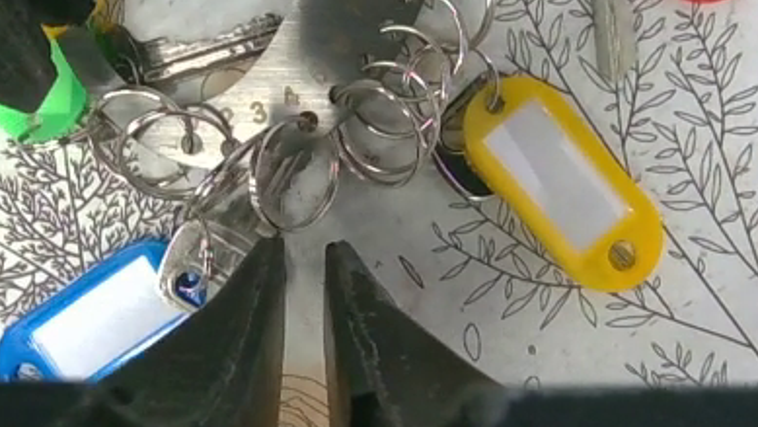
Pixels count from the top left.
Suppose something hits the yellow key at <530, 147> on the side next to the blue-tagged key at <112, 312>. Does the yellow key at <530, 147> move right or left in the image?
right
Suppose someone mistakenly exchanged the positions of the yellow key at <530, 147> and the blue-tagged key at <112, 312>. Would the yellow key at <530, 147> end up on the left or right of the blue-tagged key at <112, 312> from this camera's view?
left
